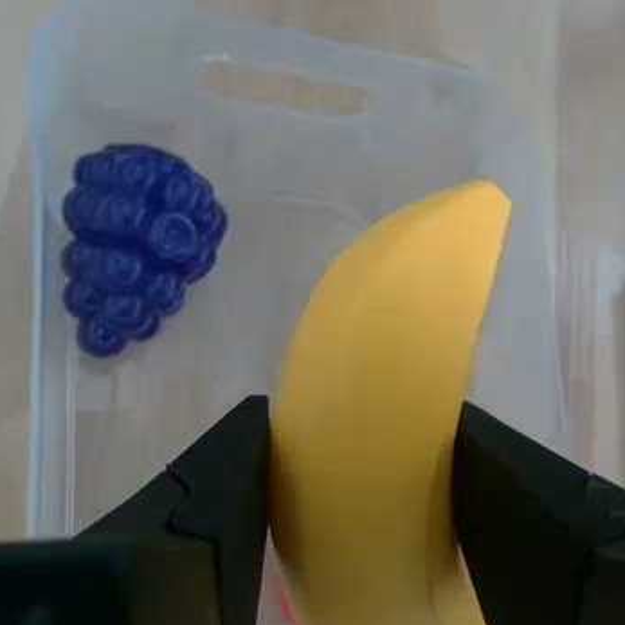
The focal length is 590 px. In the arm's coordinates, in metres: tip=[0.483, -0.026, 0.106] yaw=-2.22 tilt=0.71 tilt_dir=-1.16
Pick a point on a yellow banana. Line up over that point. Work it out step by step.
Yellow banana: at (386, 433)
Spot straight below the gripper: (227, 455)
Error right in the image ≈ -0.010 m (measured parallel to the ground, though from here the point appears right of the landing spot)
Error up in the image ≈ -0.003 m
Image right, in the arm's axes = (cos(yaw), sin(yaw)) = (cos(-2.22), sin(-2.22)) = (-0.605, -0.797)
Image up, in the arm's axes = (-sin(yaw), cos(yaw)) = (0.797, -0.605)
Move = error right × image right + error up × image up = -0.010 × (-0.605, -0.797) + (-0.003) × (0.797, -0.605) = (0.004, 0.010) m
Target = tip + move = (0.483, -0.026) + (0.004, 0.010) = (0.487, -0.016) m
Length of the move = √(0.004² + 0.010²) = 0.011 m
Lined up already (within 0.02 m)? 0.011 < 0.02, so yes
